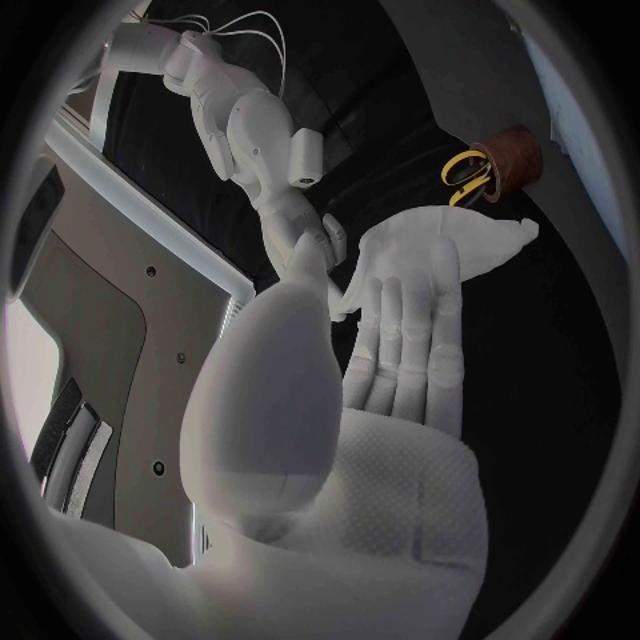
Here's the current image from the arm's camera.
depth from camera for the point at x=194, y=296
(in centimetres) 121.0 centimetres.
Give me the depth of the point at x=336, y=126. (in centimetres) 76.8 centimetres.
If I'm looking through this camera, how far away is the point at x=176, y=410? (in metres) 0.990 metres.
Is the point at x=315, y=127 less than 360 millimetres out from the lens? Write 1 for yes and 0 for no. 0
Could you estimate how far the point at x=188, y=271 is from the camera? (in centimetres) 118.9 centimetres.
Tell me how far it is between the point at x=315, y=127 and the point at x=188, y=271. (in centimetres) 122.1 centimetres.
